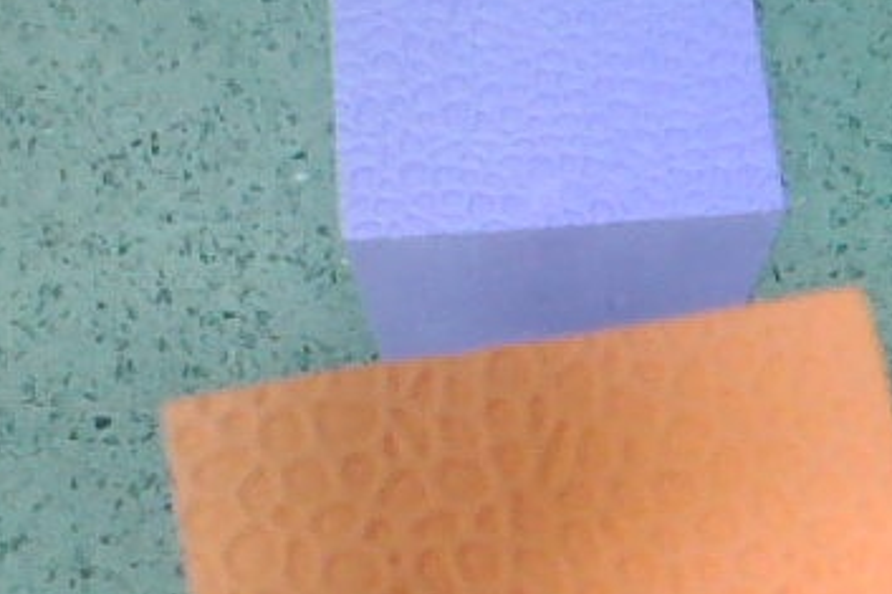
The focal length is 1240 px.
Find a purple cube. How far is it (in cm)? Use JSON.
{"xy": [559, 170], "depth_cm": 16.7}
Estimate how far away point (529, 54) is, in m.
0.173
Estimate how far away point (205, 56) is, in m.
0.239
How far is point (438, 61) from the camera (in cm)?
17.2
